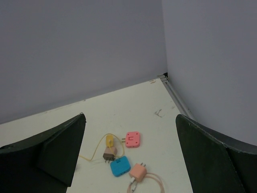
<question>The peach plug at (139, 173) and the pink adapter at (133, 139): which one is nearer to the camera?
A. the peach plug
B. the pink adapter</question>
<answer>A</answer>
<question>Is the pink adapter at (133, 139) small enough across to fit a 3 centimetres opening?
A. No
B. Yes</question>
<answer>A</answer>
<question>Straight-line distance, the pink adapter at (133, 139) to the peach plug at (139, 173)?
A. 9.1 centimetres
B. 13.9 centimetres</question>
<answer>B</answer>
